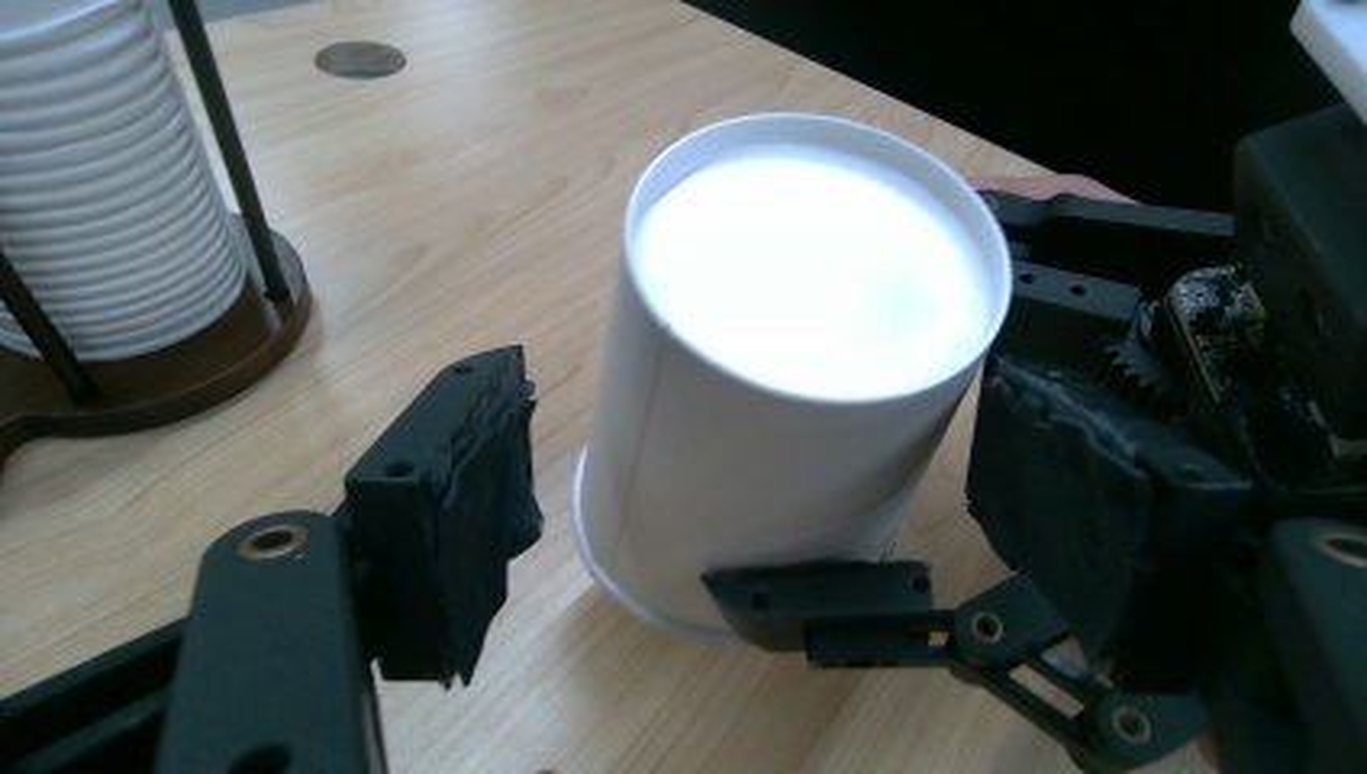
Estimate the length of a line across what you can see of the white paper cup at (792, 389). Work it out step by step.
True size ≈ 8.3 cm
Edge pixels: (759, 566), (843, 122)
Apparent size = √((843 − 759)² + (566 − 122)²) = 452 px
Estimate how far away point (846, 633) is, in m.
0.121
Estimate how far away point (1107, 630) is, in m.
0.074
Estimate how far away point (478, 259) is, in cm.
29.7
